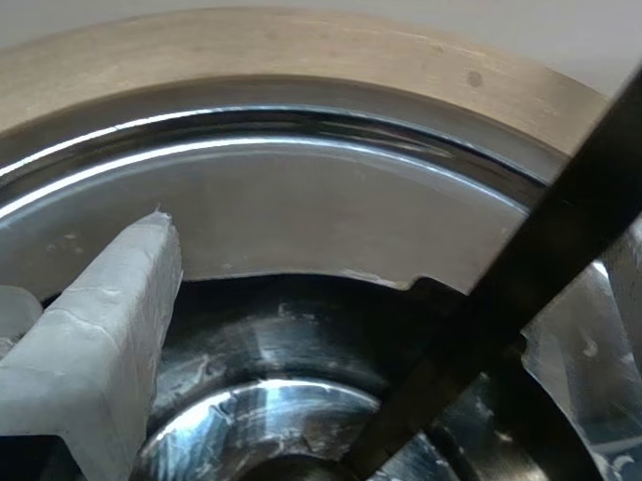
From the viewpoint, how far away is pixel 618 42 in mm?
201

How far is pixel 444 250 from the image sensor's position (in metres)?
0.153

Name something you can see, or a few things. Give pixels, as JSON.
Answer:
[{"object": "dark bar", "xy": [626, 157]}]

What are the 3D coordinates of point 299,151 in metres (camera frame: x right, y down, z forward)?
(-0.006, -0.024, 0.165)

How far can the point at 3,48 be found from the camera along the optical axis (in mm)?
178

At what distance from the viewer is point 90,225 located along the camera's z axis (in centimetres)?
15.2

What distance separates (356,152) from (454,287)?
46mm

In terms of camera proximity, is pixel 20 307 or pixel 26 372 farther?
pixel 20 307

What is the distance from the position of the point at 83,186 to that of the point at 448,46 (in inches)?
4.40

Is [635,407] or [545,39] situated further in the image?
[545,39]

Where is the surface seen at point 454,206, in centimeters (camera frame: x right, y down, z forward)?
(3.5, -0.9, 16.0)

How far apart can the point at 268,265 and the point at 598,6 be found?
0.150 meters

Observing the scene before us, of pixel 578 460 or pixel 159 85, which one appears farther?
pixel 159 85

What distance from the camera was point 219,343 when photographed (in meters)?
0.140

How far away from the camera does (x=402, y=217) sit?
158 mm

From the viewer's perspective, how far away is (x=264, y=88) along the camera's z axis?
0.561 feet

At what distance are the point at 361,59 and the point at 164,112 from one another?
0.058 meters

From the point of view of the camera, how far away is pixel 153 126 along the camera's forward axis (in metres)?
0.163
